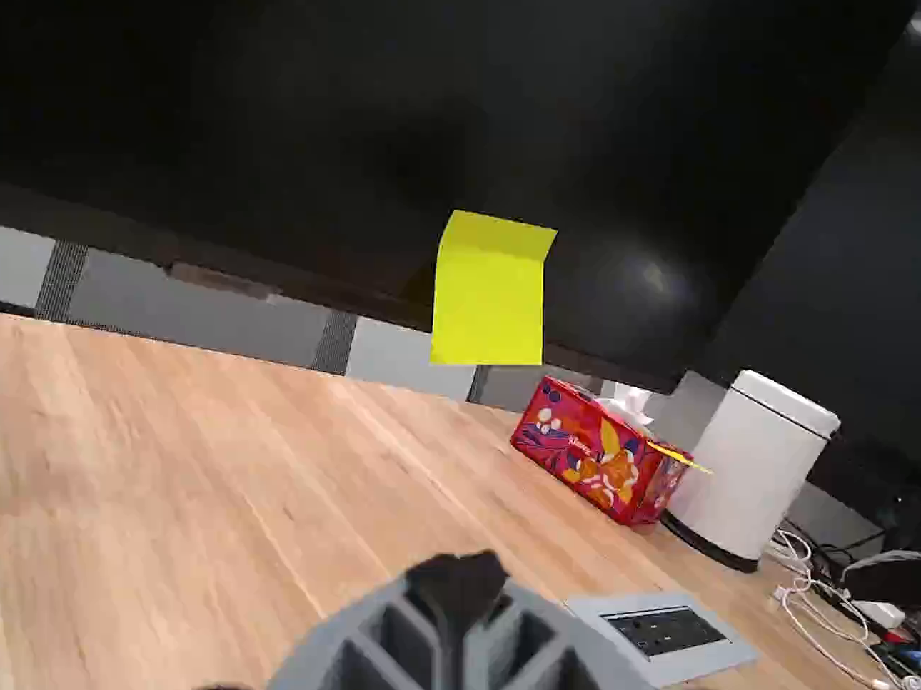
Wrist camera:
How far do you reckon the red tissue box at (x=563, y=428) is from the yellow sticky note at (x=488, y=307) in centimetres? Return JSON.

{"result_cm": 69.3}

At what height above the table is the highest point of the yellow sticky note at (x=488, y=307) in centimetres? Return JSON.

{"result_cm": 27.4}

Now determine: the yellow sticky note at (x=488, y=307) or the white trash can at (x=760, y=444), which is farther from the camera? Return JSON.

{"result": "white trash can"}

